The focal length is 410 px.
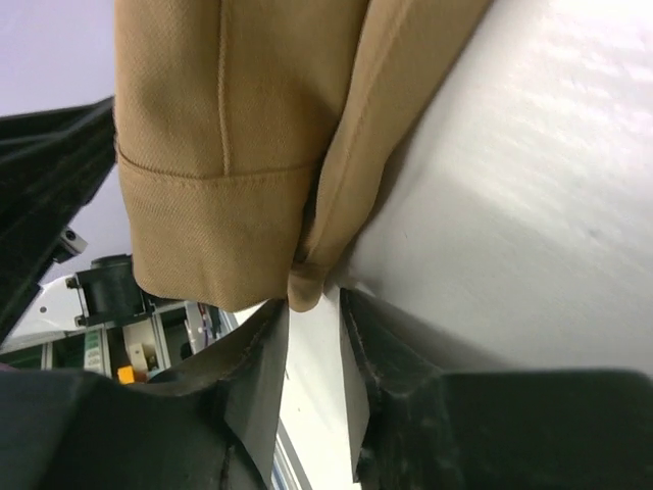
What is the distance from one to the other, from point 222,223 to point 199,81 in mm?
38

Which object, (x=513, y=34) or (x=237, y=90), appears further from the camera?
(x=237, y=90)

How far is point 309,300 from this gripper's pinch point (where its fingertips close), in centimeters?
0.9

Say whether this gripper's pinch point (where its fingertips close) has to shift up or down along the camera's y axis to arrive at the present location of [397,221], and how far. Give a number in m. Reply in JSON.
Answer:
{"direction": "up", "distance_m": 0.026}

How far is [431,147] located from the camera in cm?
9.1

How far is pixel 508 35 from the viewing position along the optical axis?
0.225 ft

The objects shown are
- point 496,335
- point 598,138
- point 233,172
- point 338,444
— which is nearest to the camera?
point 598,138

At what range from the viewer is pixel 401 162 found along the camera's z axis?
0.103 meters

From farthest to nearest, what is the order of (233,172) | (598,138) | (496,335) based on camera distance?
(233,172) > (496,335) > (598,138)

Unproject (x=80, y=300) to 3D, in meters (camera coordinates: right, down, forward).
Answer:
(-0.299, 0.063, 0.480)

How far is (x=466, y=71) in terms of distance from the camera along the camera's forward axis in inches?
3.13

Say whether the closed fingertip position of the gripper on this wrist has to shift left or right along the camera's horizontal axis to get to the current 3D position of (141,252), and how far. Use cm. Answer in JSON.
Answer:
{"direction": "left", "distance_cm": 5.1}

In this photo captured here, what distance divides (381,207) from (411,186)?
0.018m

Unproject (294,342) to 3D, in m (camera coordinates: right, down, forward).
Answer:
(-0.018, 0.050, 0.215)

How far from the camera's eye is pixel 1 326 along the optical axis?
0.166m

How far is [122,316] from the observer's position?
504mm

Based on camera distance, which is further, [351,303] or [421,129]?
[351,303]

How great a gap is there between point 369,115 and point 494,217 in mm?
36

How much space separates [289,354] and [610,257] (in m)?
0.190

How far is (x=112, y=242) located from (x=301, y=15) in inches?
32.96

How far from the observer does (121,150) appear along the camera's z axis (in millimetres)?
102

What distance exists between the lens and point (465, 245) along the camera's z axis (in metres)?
0.088

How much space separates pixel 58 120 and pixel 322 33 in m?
0.156

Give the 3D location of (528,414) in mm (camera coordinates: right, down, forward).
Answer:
(16, 13, 31)

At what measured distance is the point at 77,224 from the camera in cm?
75.4

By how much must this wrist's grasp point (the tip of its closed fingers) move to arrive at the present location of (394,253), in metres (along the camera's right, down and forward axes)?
(0.023, -0.018, -0.037)
